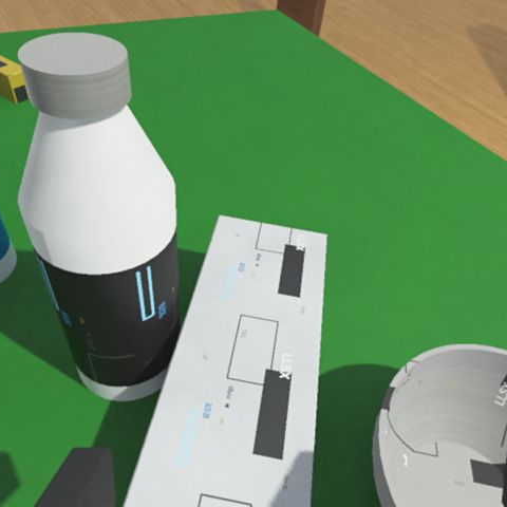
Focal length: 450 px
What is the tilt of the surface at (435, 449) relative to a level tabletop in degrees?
~0 deg
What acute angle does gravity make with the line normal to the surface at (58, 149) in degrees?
~66 deg
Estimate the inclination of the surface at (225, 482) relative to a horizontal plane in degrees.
~0 deg
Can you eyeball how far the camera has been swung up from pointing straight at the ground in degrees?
~45 deg
